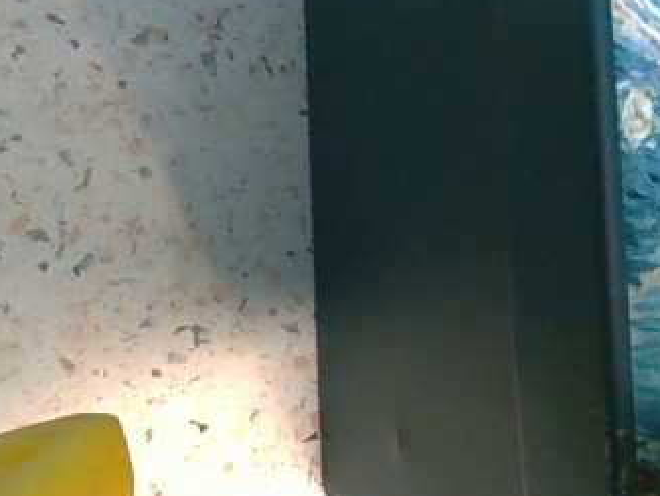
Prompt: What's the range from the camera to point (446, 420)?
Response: ~11.3cm.

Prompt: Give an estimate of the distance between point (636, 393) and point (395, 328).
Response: ~4.6cm.

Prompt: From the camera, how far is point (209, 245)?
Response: ~13.9cm.

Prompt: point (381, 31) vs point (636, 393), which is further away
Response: Point (381, 31).

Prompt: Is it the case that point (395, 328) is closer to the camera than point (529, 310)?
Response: No.

